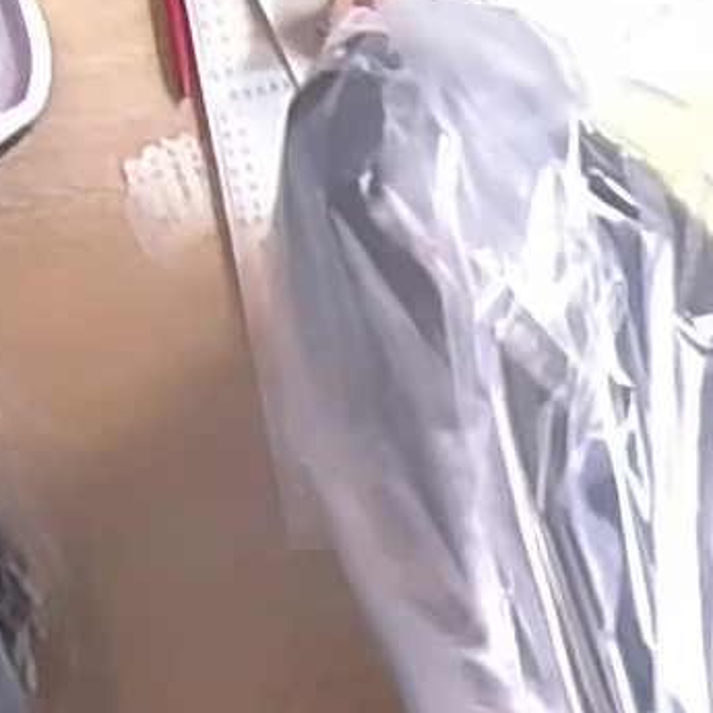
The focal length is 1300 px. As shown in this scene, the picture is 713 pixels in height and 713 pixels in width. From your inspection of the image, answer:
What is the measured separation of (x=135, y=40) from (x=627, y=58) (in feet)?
0.733

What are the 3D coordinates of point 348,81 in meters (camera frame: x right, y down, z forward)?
(-0.001, -0.065, 0.324)

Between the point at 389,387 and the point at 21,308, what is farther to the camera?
the point at 21,308

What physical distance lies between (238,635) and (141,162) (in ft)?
0.718

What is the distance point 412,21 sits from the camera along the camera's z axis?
334 mm

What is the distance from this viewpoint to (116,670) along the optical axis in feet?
1.662

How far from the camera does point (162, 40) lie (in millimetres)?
620

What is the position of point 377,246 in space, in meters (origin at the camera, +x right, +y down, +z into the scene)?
(0.005, -0.024, 0.300)

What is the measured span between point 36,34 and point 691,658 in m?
0.461

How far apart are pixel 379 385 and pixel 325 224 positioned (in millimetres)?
42

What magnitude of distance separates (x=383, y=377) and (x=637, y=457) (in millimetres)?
60

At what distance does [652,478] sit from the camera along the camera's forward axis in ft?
0.935

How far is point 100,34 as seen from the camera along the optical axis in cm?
62.5

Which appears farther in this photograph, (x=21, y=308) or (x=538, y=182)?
(x=21, y=308)

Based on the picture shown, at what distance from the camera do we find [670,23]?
1.906 feet

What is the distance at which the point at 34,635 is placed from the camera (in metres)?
0.483

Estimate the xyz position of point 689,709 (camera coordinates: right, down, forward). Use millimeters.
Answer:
(71, 75, 268)

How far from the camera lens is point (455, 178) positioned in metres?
0.306

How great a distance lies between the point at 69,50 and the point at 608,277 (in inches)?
15.35

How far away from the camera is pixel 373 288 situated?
11.61 inches
